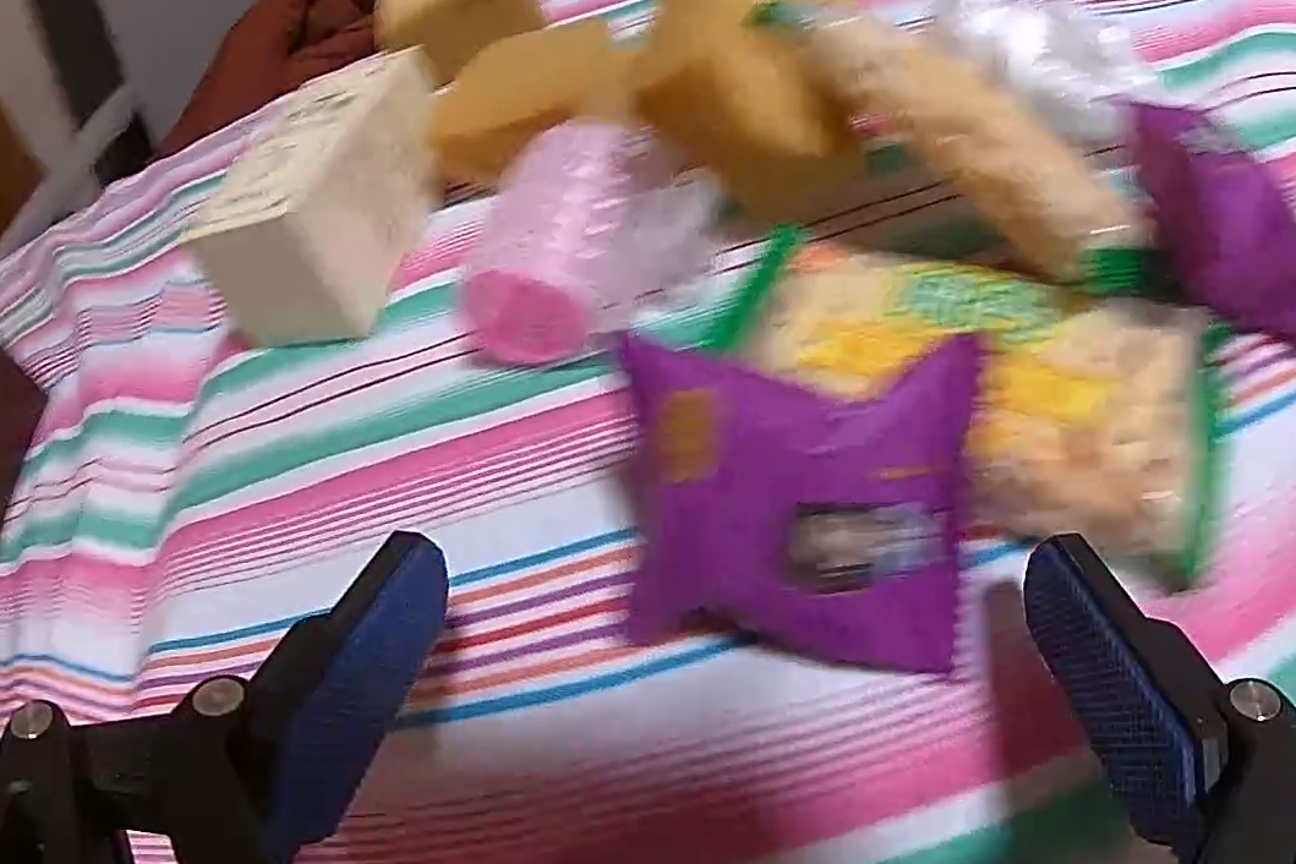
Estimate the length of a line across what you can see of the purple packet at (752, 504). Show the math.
Actual span ~ 5.3 cm
Edges: (636, 504), (967, 504)
Span in pixels = 967 - 636 = 331 px
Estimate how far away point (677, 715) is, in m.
0.117
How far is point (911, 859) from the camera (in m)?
0.092
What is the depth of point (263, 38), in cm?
49.8
